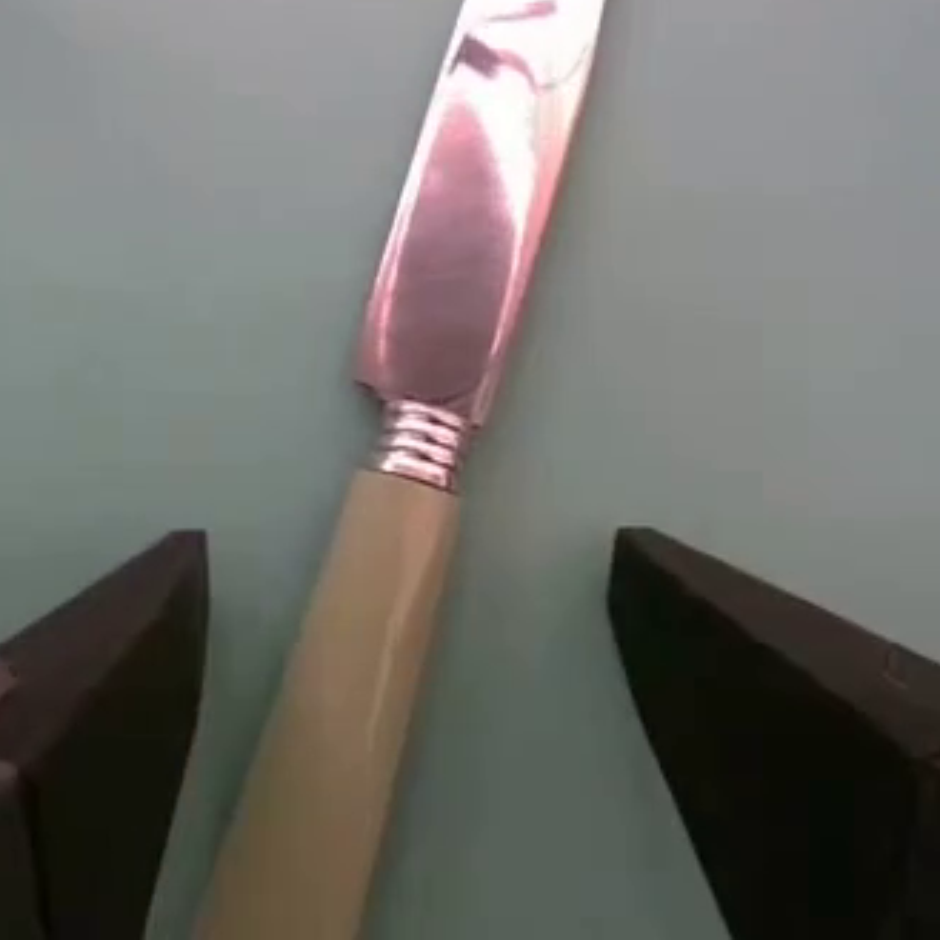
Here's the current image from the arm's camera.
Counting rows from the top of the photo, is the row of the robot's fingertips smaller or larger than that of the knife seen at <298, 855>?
smaller

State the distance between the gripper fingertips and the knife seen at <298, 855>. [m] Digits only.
0.033

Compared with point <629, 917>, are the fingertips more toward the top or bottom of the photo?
top

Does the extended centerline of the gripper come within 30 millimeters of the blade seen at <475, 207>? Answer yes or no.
no

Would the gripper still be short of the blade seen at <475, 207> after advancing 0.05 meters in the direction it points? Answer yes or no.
no

